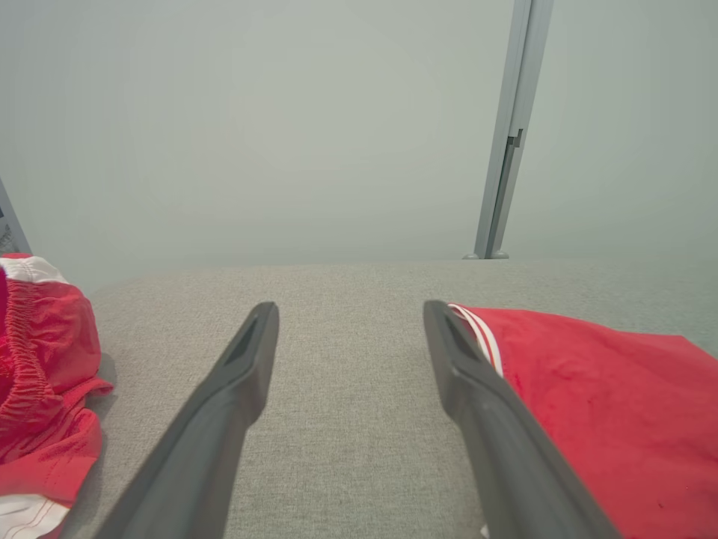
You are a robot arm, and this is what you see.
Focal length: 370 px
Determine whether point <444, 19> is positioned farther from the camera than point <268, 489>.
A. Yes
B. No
A.
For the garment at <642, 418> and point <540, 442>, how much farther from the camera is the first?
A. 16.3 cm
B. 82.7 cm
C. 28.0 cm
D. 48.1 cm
A.
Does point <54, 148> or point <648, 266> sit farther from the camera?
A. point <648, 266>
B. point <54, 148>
B.
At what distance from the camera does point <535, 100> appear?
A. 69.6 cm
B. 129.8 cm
A.
